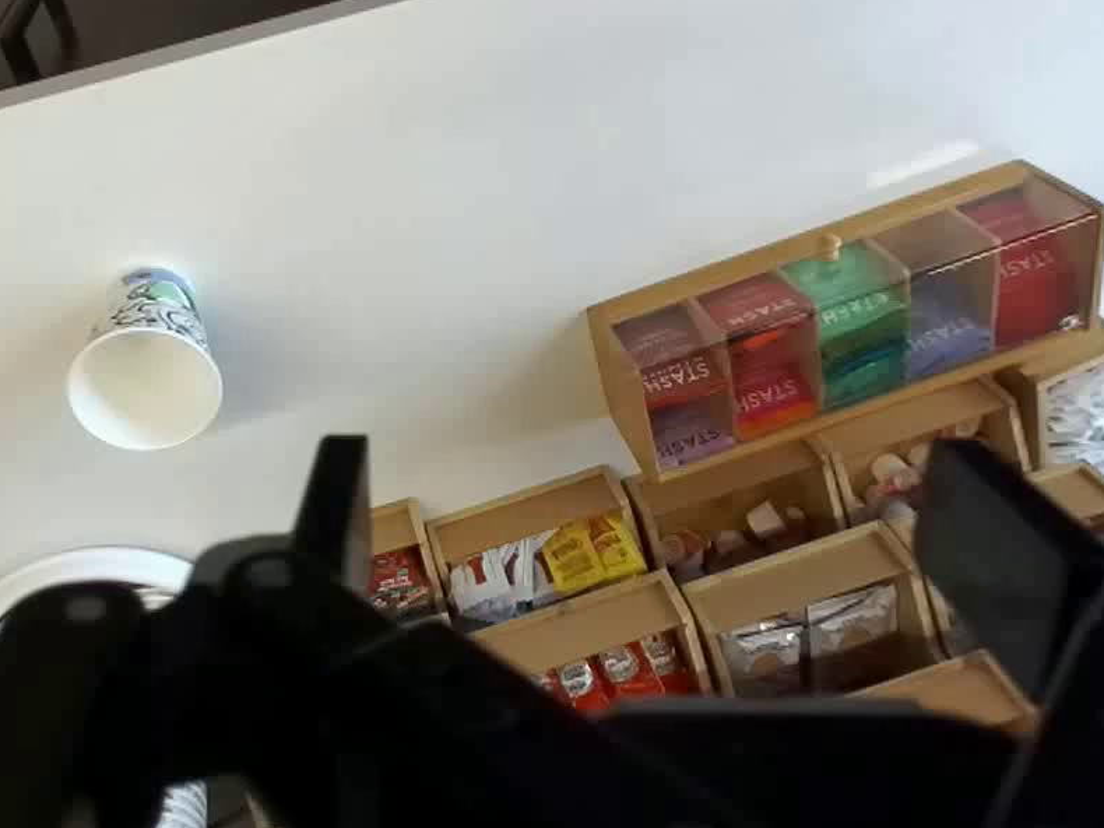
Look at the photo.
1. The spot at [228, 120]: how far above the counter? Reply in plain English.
It's 0.000 metres up.
